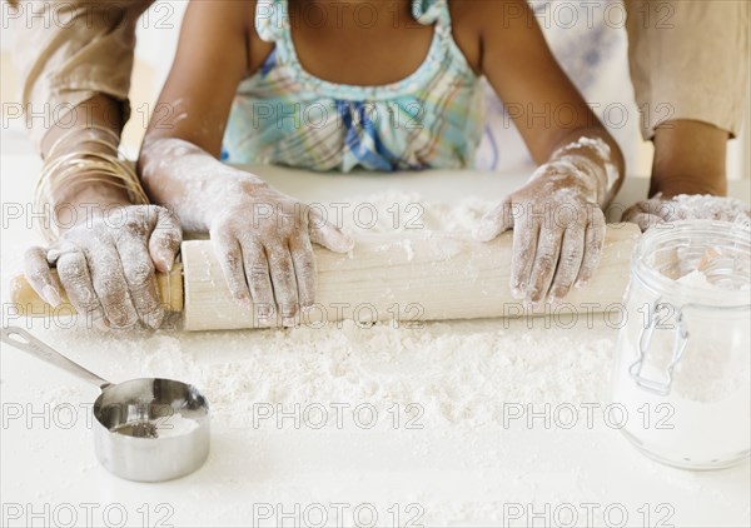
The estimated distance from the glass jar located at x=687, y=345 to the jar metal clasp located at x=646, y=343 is 24 mm.
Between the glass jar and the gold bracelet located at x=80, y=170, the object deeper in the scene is the gold bracelet.
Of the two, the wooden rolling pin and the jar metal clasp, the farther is the wooden rolling pin.
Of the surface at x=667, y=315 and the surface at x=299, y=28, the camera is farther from the surface at x=299, y=28.
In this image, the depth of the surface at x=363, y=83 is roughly 1328 mm.
